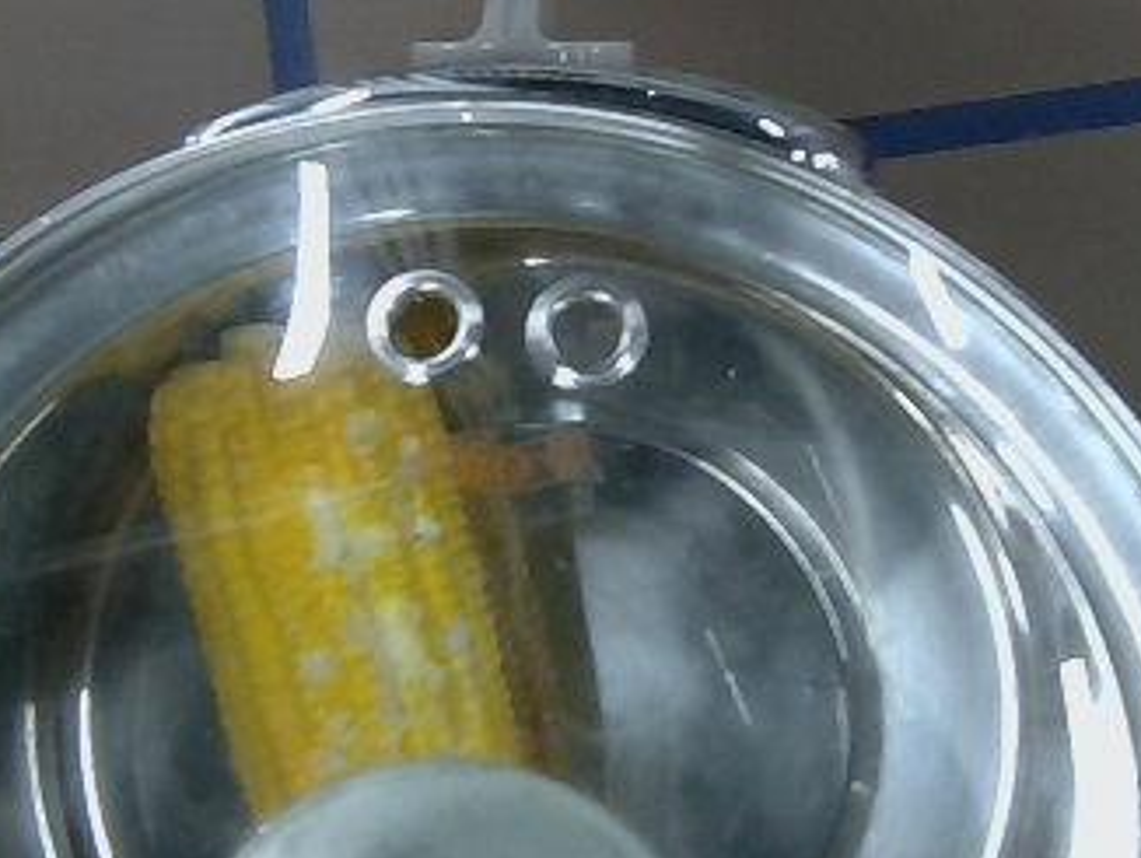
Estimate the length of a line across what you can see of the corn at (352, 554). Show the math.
True size: about 5.0 cm
Endpoints: (191, 599), (471, 521)
Size in pixels = sqrt((471 - 191)^2 + (599 - 521)^2) = 291 px
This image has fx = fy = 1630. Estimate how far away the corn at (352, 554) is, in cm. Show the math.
Distance from the camera = focal length * true size / size in pixels = 1630 * 5.0 / 291 = 28.0 cm
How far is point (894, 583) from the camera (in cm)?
32.5
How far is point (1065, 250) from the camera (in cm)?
36.5
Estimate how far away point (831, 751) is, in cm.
33.0
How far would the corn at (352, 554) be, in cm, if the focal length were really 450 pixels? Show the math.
Distance from the camera = focal length * true size / size in pixels = 450 * 5.0 / 291 = 7.7 cm
